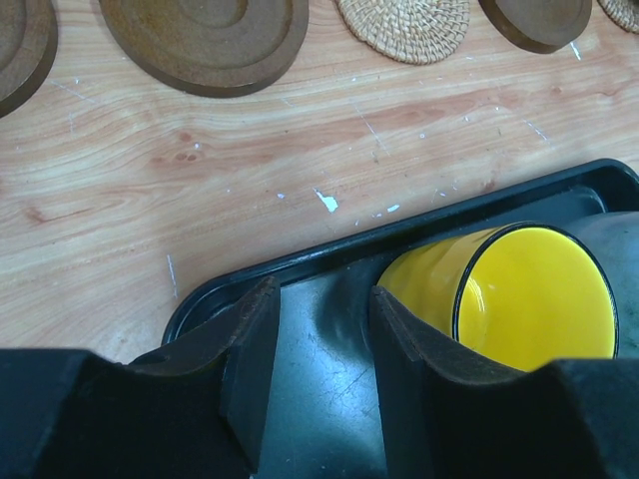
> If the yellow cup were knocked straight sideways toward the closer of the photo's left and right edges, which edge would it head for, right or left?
Right.
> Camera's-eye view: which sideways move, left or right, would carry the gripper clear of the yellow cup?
Left.
